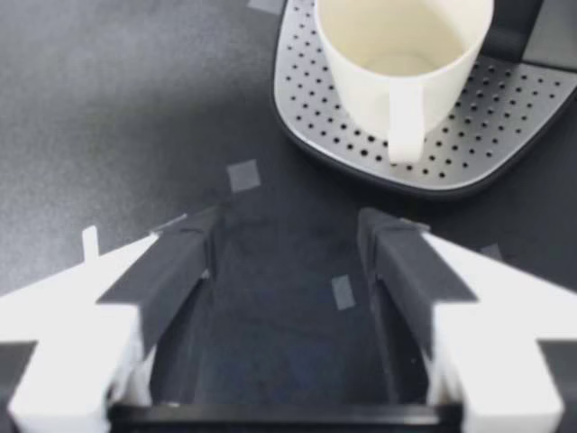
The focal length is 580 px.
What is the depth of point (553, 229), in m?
0.340
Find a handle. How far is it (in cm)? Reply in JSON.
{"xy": [406, 94], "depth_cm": 25.6}
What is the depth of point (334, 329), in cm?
34.2
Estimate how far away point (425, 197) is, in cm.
32.9
